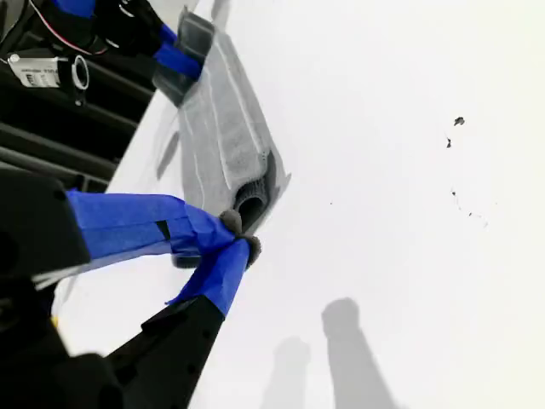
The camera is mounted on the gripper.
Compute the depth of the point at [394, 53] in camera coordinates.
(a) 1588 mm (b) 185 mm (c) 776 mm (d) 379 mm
b
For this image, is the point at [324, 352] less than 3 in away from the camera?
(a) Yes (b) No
b
